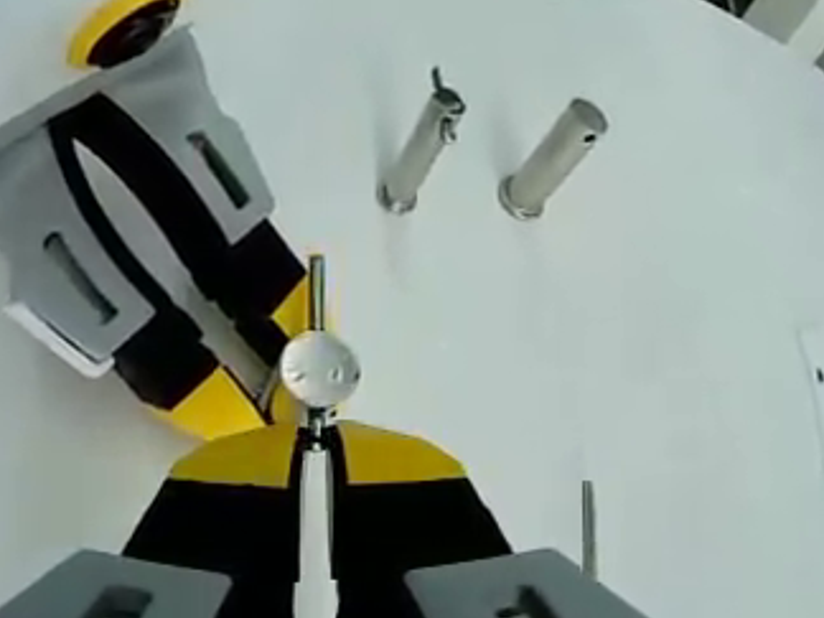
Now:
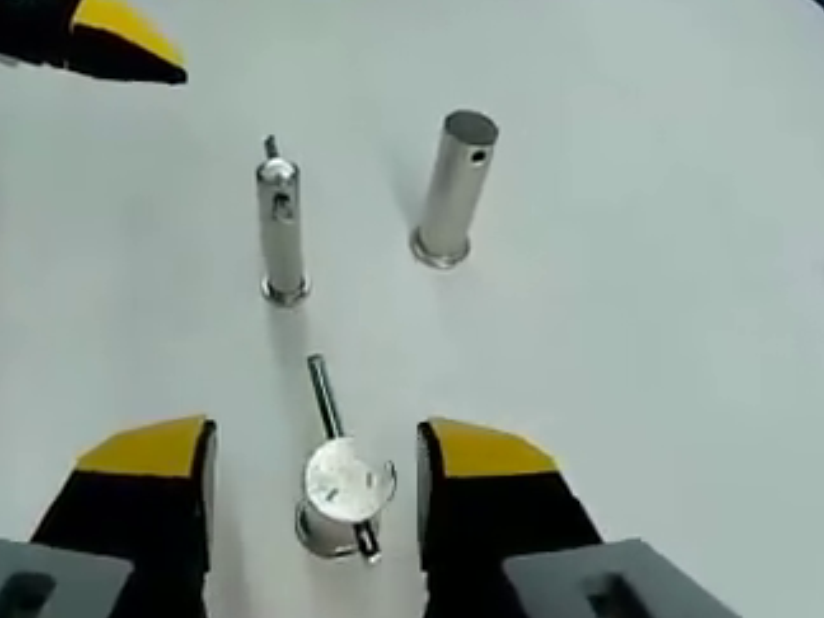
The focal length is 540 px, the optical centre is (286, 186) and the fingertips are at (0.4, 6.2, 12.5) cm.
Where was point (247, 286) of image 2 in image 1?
[362, 181]
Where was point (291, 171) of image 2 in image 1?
[458, 102]
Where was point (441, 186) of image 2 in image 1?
[547, 152]
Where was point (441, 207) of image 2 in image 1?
[539, 168]
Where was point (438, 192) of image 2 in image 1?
[543, 155]
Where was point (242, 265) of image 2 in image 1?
[358, 162]
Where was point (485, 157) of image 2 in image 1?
[593, 141]
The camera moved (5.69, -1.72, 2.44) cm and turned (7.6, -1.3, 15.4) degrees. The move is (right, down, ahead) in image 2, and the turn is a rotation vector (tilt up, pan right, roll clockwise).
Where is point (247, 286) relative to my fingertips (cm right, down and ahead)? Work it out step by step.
Same point in image 1: (362, 181)
Lens distortion: small
With the camera's turn undone = (362, 181) rotated by (-7.6, 1.3, -15.4) degrees = (380, 230)
Disparity in x = 380 − 247 = 133 px
Pixels from centre = 380 − 286 = 94 px
Depth = (focal length × move right − pixels from centre × move ahead) ÷ disparity = (540 × 5.69 − 94 × 2.44) ÷ 133 = (3072.6 − 229.36) ÷ 133 = 2843.24 ÷ 133 = 21.4 cm
Right of the camera = (x − centre x) × depth ÷ focal length = (247 − 286) × 21.4 ÷ 540 = -1.5 cm
Down from the camera = (y − centre y) × depth ÷ focal length = (286 − 186) × 21.4 ÷ 540 = 4.0 cm
From the fingertips = (right, down, depth) − fingertips = (-1.5, 4.0, 21.4) − (0.4, 6.2, 12.5) = (-1.9, -2.2, 8.9) cm
Between the fingers? no
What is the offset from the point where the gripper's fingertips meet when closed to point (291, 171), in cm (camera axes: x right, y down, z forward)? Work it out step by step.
Same point in image 1: (458, 102)
Lens distortion: small
With the camera's turn undone = (458, 102) rotated by (-7.6, 1.3, -15.4) degrees = (450, 129)
Disparity in x = 450 − 291 = 159 px
Pixels from centre = 450 − 286 = 164 px
Depth = (focal length × move right − pixels from centre × move ahead) ÷ disparity = (540 × 5.69 − 164 × 2.44) ÷ 159 = (3072.6 − 400.16) ÷ 159 = 2672.44 ÷ 159 = 16.8 cm
Right of the camera = (x − centre x) × depth ÷ focal length = (291 − 286) × 16.8 ÷ 540 = 0.2 cm
Down from the camera = (y − centre y) × depth ÷ focal length = (171 − 186) × 16.8 ÷ 540 = -0.5 cm
From the fingertips = (right, down, depth) − fingertips = (0.2, -0.5, 16.8) − (0.4, 6.2, 12.5) = (-0.2, -6.7, 4.3) cm
Between the fingers? no
